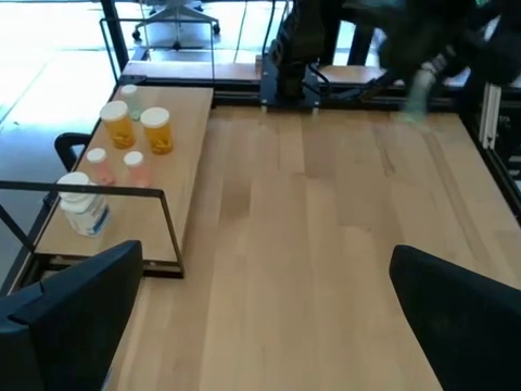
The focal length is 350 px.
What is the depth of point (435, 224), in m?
0.546
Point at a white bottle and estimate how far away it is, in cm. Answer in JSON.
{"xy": [84, 206], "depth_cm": 44.2}
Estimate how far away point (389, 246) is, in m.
0.522
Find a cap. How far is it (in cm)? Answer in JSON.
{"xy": [156, 115], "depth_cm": 54.9}
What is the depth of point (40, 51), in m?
2.558
